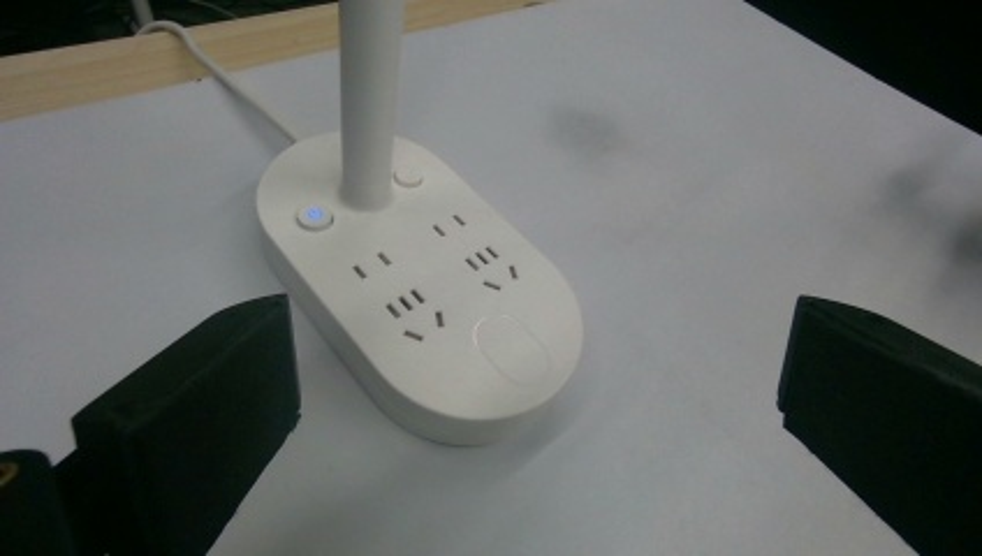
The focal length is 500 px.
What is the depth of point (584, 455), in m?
0.217
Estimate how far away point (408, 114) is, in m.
0.334
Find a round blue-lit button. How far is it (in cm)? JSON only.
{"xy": [316, 216], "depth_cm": 22.6}
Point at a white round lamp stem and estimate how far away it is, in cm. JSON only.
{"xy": [360, 170], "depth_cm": 21.8}
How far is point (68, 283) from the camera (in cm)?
21.6
